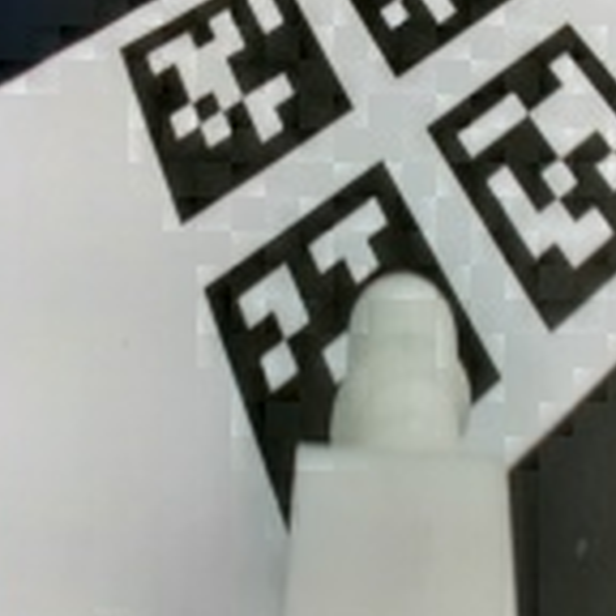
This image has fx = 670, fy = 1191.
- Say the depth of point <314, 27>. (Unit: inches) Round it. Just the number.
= 8
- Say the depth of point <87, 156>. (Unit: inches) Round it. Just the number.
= 7
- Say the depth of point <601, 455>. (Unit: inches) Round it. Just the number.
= 5
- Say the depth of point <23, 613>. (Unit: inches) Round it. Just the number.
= 5
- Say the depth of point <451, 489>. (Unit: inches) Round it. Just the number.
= 4
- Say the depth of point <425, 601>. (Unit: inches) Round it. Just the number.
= 3
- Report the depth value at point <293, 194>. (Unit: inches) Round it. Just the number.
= 6
